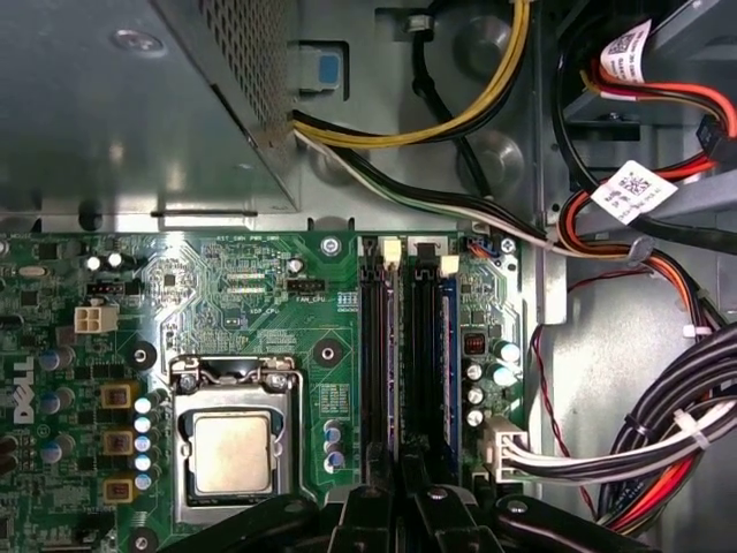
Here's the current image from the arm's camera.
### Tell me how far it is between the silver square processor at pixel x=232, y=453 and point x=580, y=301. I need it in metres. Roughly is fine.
About 0.16 m

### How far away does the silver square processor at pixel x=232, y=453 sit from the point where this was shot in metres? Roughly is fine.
About 0.18 m

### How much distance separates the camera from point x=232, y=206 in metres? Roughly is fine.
About 0.18 m

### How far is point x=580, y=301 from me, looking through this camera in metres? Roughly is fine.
About 0.21 m

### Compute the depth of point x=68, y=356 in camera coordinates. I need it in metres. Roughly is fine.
About 0.18 m

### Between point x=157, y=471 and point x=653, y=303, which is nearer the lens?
Point x=157, y=471

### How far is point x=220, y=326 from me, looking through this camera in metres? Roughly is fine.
About 0.18 m

